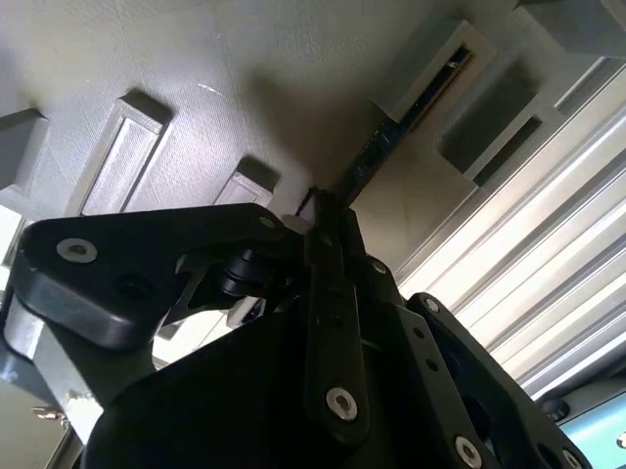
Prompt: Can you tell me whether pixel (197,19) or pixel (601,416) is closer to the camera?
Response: pixel (197,19)

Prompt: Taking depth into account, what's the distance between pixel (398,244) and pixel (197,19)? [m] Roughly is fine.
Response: around 0.12 meters

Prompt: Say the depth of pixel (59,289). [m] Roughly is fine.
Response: around 0.06 meters

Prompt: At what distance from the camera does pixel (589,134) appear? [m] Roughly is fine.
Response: around 0.16 meters

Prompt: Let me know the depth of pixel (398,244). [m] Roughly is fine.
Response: around 0.18 meters

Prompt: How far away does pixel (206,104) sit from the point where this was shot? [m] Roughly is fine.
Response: around 0.14 meters

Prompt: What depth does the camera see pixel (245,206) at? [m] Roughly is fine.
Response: around 0.12 meters

